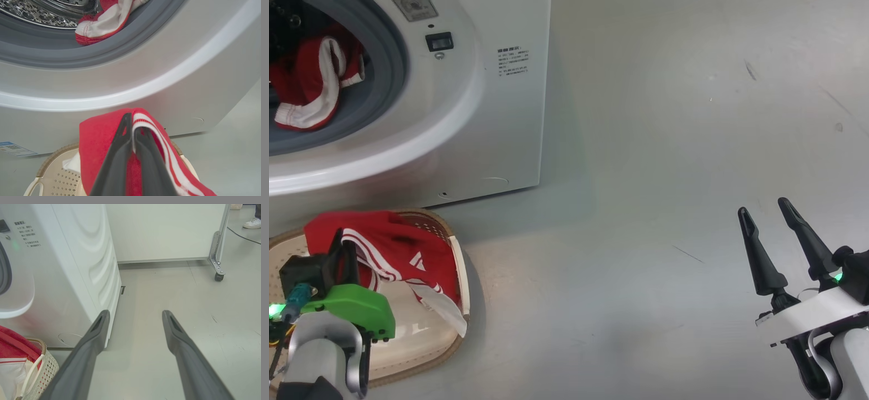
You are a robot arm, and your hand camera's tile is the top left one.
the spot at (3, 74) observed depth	18.9 cm.
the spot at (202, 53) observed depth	18.4 cm.
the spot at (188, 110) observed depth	30.1 cm.
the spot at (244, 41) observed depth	16.8 cm.
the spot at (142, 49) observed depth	18.6 cm.
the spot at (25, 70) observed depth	18.9 cm.
